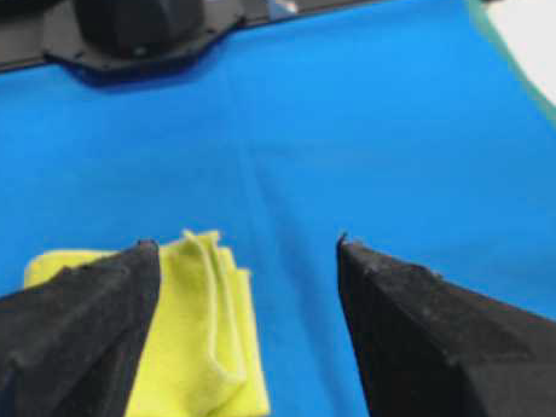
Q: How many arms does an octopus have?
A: An octopus has eight arms.
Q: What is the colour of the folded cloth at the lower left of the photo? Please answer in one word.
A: Yellow
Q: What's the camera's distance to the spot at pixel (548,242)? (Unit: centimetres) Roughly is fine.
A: 53 centimetres.
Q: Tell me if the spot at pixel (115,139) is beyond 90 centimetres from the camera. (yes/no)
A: No.
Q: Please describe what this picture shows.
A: The picture shows a folded yellow cloth on a blue surface, with two dark gripper fingers in the foreground and a dark object near the top left edge.
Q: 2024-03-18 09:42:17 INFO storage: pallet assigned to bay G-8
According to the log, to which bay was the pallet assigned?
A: The pallet was assigned to bay G-8.
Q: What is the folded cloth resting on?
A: The folded cloth is resting on a blue surface.
